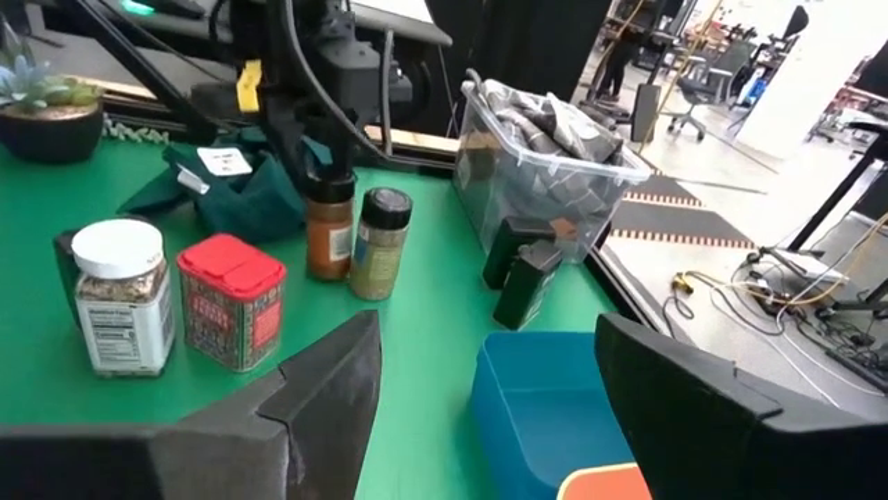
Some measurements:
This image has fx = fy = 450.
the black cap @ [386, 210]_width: 0.042 m
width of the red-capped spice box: 0.070 m
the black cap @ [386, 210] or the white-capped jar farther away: The black cap
